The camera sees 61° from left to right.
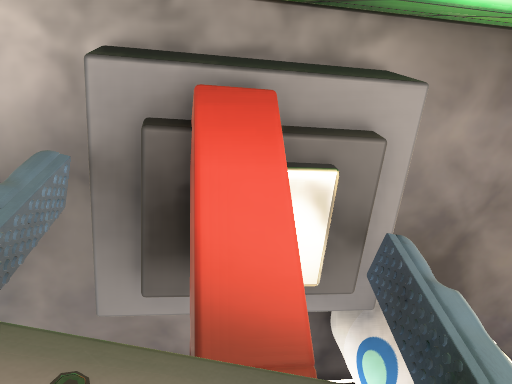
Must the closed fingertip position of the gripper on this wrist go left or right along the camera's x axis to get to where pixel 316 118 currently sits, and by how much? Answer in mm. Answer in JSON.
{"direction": "right", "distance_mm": 32}

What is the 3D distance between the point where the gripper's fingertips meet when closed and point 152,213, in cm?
2.9

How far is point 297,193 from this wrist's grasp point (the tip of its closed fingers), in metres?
0.03

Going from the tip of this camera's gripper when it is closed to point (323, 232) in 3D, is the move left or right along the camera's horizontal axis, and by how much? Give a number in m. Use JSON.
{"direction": "right", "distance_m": 0.034}

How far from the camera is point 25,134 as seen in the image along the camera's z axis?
0.19 meters

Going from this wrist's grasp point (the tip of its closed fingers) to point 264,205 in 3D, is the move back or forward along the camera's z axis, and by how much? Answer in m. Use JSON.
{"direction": "back", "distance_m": 0.032}

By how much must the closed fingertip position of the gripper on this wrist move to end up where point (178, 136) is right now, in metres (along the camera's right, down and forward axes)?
(-0.017, -0.029, -0.005)

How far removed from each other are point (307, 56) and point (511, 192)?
144 mm

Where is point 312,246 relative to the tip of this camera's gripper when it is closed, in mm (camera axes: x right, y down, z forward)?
(30, 11, 12)

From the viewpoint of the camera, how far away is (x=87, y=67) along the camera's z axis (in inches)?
5.78

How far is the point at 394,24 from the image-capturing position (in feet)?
0.64

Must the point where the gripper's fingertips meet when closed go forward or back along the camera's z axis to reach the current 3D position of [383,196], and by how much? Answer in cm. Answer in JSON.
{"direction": "forward", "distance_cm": 3.4}

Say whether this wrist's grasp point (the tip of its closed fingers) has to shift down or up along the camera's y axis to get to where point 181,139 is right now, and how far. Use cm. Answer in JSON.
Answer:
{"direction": "up", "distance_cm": 2.8}

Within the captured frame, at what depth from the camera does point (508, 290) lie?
0.27m

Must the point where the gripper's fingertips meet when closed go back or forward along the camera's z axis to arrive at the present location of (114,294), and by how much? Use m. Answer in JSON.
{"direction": "forward", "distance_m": 0.031}

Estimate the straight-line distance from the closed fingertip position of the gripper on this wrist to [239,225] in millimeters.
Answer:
37

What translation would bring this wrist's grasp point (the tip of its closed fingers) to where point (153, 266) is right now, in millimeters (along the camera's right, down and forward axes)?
(-30, 19, 13)

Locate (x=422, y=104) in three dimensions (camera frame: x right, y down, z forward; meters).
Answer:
(0.067, -0.035, 0.172)

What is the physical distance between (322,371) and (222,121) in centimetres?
20.1

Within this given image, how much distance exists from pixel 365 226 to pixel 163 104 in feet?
0.30
